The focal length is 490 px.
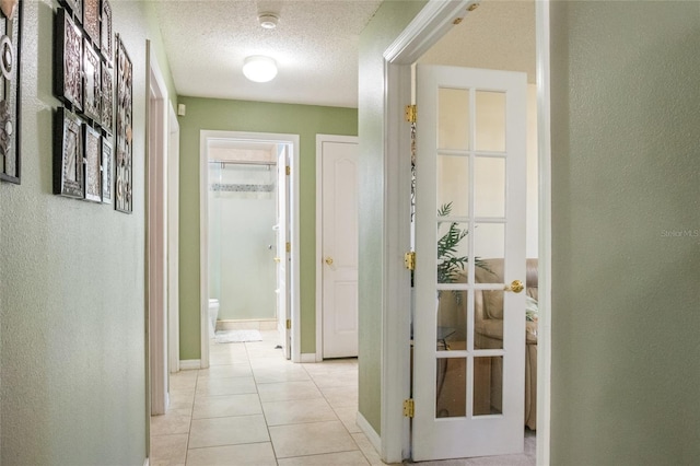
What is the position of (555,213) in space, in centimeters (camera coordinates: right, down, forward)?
(53, -5, 127)

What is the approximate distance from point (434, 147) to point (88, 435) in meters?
1.92

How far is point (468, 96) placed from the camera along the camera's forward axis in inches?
101

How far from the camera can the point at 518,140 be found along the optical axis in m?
2.59

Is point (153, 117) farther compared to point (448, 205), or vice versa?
point (153, 117)

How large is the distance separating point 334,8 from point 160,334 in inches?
90.0

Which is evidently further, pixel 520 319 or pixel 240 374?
pixel 240 374

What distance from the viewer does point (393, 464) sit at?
2.46 m

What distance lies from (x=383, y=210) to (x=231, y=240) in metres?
4.13

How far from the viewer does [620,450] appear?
1059 millimetres

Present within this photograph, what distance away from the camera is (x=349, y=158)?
4.72 meters

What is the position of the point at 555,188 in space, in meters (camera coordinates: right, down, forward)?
(0.53, -0.11, 1.27)

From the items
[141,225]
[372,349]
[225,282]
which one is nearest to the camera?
[141,225]

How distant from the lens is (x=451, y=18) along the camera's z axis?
1.97 m

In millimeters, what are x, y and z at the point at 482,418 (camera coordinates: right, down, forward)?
(695, 969, 2561)

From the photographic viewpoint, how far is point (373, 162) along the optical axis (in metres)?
2.77

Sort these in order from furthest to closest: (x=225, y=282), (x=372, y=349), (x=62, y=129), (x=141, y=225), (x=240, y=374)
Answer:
(x=225, y=282) > (x=240, y=374) > (x=372, y=349) > (x=141, y=225) > (x=62, y=129)

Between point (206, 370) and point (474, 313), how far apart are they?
2.70m

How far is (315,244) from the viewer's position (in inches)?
183

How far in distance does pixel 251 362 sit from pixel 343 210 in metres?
1.67

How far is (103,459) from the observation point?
1.51 meters

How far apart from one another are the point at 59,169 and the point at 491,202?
2.03m

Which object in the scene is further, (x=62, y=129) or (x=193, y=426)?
(x=193, y=426)
